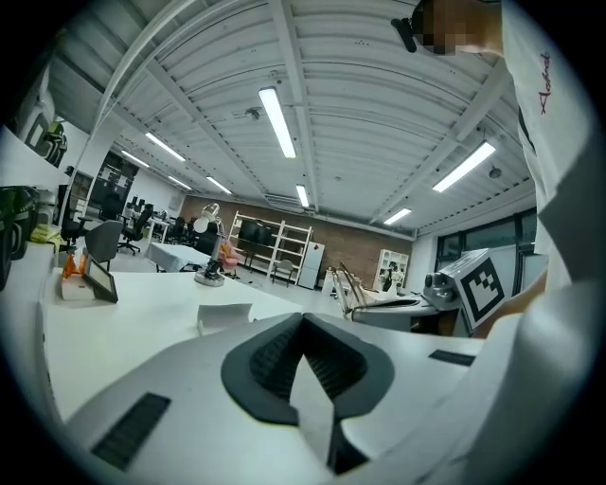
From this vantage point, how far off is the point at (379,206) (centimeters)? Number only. 375.6
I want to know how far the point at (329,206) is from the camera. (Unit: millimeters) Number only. 4651
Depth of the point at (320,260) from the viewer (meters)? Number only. 4.514
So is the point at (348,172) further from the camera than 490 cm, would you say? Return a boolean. False
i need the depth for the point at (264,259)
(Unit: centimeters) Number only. 456.9
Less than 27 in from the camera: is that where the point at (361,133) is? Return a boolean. False
